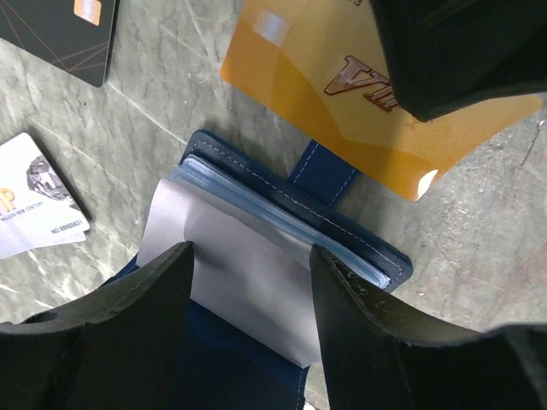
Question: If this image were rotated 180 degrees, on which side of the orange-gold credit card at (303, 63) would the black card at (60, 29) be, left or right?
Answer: right

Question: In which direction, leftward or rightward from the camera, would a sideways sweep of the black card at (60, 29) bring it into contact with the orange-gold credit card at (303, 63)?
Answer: rightward

